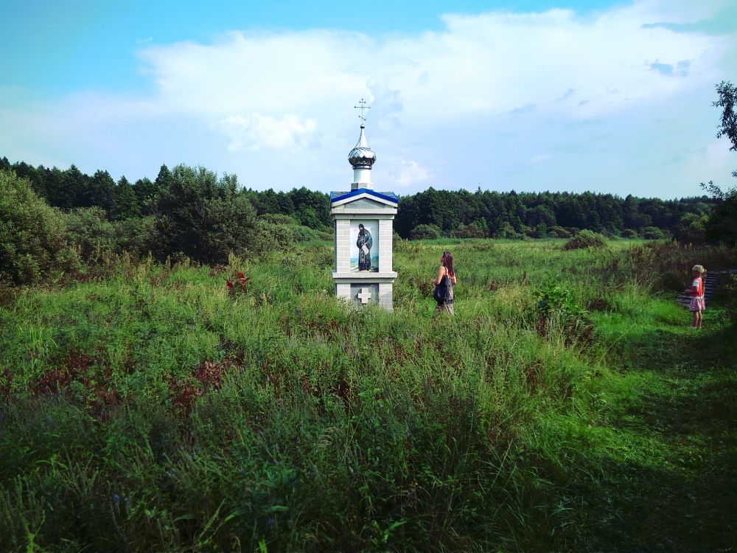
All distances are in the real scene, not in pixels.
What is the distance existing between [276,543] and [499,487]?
5.23 ft

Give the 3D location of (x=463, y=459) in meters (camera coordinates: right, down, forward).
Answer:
(0.67, 1.30, 3.30)

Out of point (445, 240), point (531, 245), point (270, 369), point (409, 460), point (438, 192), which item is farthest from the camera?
point (438, 192)

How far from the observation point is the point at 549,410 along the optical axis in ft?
15.0

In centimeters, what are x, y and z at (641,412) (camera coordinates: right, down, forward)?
(291, 145, 495)

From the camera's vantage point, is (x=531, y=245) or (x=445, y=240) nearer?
(x=531, y=245)

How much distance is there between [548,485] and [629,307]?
7.18 m

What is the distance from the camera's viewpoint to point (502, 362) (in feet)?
16.7

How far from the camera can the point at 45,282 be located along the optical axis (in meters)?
11.7

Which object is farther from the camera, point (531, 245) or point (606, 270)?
point (531, 245)

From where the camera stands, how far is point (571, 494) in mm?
3473

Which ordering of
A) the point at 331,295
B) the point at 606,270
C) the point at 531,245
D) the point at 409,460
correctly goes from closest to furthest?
the point at 409,460 < the point at 331,295 < the point at 606,270 < the point at 531,245

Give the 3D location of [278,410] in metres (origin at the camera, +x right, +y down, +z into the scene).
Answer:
(-0.71, 1.06, 3.68)

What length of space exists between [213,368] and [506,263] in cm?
1455

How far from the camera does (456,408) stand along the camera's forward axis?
3.85 metres

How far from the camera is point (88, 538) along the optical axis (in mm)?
2756

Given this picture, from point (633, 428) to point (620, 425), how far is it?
108 mm

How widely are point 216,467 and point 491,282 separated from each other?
10.6 m

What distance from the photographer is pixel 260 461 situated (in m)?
3.16

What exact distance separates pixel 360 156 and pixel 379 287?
113 inches

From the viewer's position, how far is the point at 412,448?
3348mm

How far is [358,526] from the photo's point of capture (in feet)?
9.58

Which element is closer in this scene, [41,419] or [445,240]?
[41,419]
